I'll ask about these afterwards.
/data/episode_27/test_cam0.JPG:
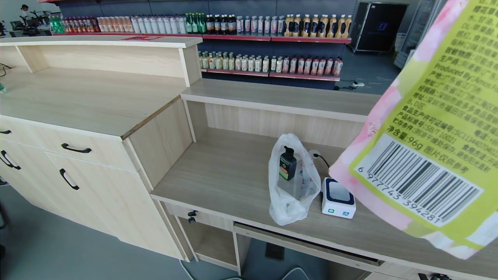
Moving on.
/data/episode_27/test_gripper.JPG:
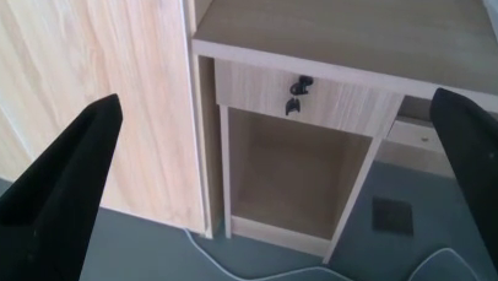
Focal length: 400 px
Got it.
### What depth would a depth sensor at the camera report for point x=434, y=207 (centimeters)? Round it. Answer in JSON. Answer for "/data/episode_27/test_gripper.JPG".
{"result_cm": 104}

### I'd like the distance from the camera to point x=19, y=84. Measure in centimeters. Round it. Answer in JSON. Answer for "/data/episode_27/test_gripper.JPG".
{"result_cm": 67}

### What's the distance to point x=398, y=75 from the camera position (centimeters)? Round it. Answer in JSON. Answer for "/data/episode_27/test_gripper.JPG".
{"result_cm": 50}

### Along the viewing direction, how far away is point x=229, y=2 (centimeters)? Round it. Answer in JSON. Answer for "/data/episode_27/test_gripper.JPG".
{"result_cm": 57}

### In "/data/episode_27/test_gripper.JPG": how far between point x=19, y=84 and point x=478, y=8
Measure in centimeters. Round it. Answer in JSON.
{"result_cm": 74}

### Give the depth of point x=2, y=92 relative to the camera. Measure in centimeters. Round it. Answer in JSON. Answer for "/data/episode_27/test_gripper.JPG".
{"result_cm": 70}

